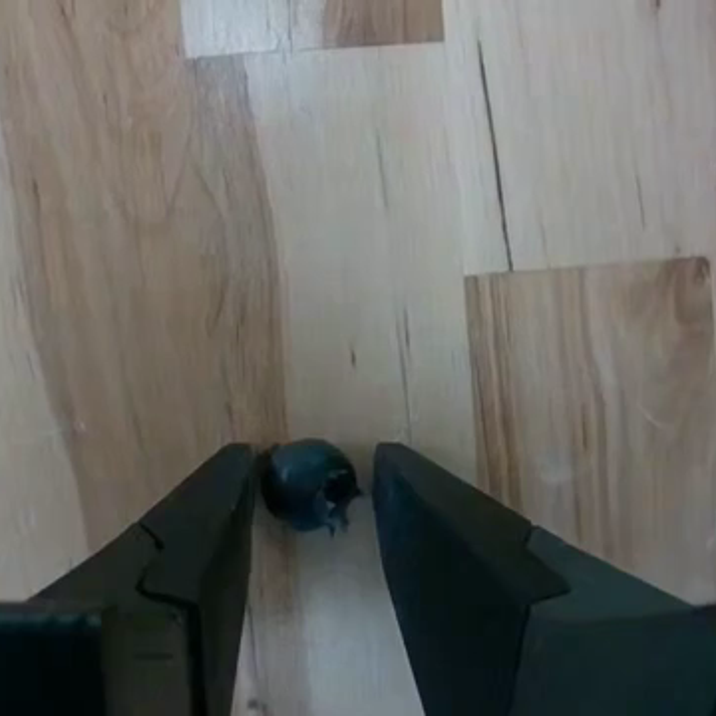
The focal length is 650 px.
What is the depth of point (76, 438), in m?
0.108
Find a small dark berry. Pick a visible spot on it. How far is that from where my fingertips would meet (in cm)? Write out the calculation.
Where the fingertips would meet: at (325, 477), depth ~ 11.0 cm
Small dark berry: at (309, 488), depth ~ 10.4 cm
Ahead = object depth - fingertip depth = 10.4 - 11.0 = -0.6 cm
Right of the fingertips ~ -0.3 cm
Down from the fingertips ~ 0.1 cm
Total distance = sqrt(ahead**2 + right**2 + down**2) = sqrt((-0.6)**2 + (-0.3)**2 + 0.1**2) = 0.7 cm
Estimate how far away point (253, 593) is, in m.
0.110
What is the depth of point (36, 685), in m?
0.036
